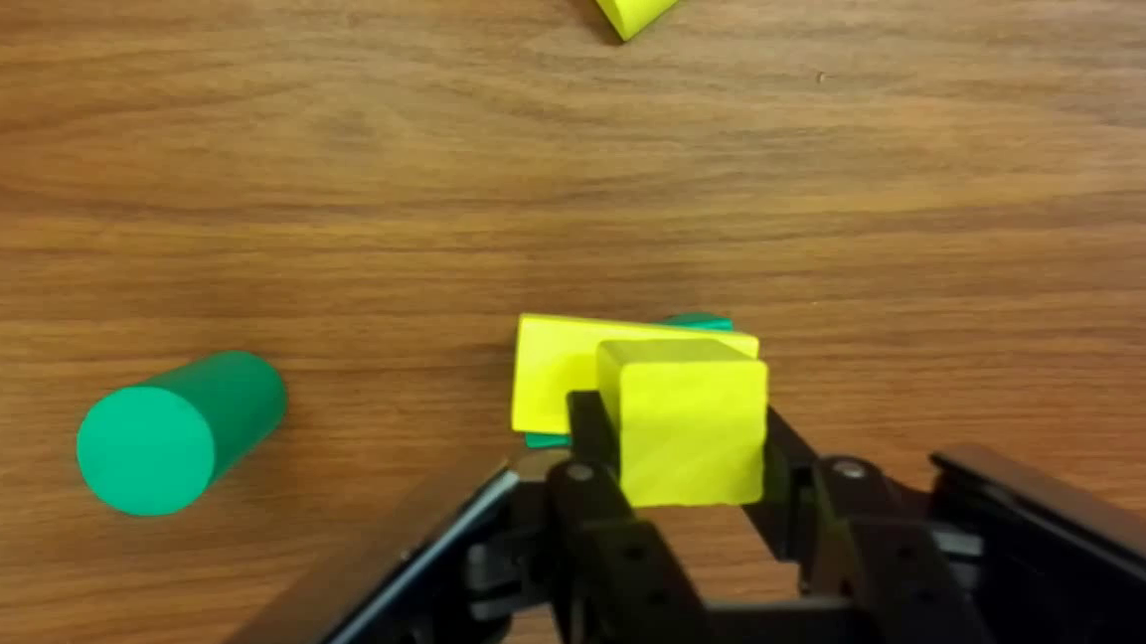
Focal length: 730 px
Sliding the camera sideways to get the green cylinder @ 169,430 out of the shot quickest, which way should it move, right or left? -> right
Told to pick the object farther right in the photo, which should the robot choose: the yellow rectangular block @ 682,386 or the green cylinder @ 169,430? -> the yellow rectangular block
